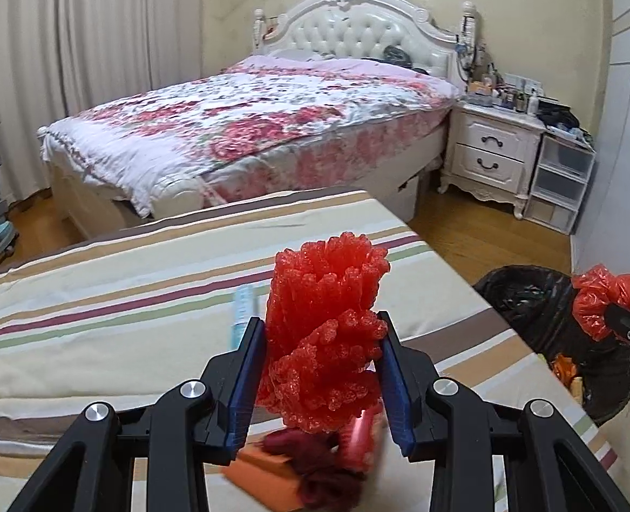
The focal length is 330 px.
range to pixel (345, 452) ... 6.5 inches
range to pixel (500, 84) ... 63.0 inches
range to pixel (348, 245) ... 4.2 inches
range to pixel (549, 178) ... 57.2 inches
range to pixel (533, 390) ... 7.9 inches
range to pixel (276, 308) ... 4.2 inches
